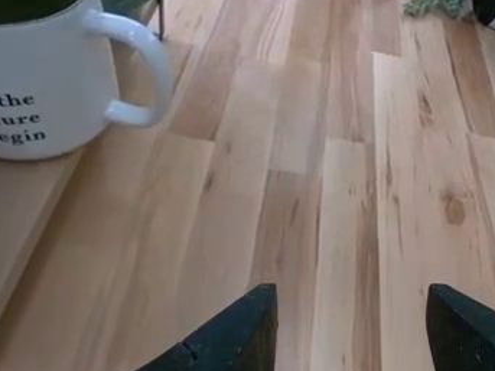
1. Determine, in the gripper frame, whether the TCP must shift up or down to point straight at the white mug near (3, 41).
up
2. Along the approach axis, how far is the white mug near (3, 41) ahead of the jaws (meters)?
0.133
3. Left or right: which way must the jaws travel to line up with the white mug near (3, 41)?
left
